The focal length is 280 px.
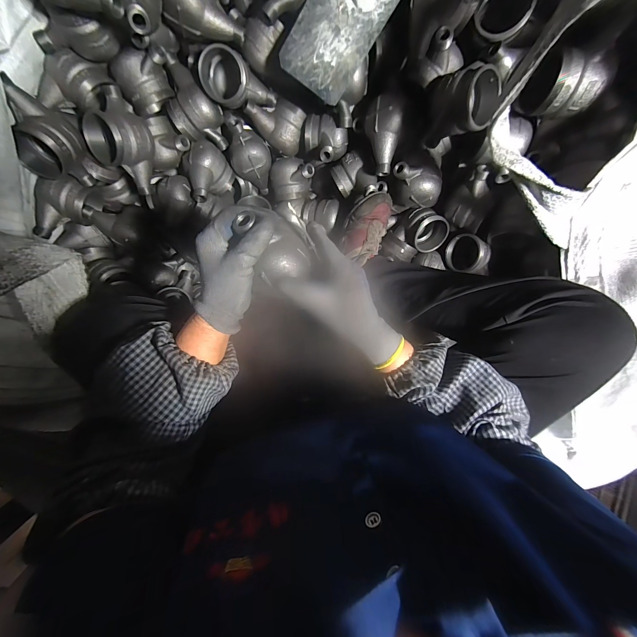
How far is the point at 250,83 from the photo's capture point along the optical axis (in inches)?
19.87

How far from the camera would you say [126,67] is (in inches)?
18.14

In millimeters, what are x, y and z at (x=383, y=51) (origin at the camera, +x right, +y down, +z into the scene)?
(106, -431, 452)

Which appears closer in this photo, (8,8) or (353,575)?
(353,575)

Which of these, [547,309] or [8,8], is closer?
[547,309]

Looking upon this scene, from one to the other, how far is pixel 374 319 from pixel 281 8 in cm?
50.6

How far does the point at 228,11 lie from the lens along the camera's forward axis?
1.593 ft

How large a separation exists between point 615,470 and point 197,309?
63.5cm

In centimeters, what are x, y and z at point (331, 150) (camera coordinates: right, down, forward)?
(2.4, -31.4, 52.3)

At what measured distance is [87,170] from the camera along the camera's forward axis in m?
0.50

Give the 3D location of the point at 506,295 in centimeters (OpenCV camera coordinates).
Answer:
(24.3, -2.9, 36.2)

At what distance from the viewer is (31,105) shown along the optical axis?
417 millimetres

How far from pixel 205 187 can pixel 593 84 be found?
608 mm

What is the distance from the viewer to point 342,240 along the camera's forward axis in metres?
0.55

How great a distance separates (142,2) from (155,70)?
114mm

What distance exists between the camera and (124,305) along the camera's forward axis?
1.003ft

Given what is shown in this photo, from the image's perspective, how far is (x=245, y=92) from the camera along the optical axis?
507mm

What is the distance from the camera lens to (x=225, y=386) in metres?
0.29

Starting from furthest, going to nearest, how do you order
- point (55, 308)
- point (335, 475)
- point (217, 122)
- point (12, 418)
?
point (217, 122) > point (55, 308) > point (12, 418) > point (335, 475)

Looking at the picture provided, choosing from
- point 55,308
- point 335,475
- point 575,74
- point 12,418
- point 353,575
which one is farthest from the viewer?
point 575,74

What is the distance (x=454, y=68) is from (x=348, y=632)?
66.1 centimetres

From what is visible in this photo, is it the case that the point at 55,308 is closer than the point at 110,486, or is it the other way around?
the point at 110,486

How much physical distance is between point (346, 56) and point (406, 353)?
464 mm
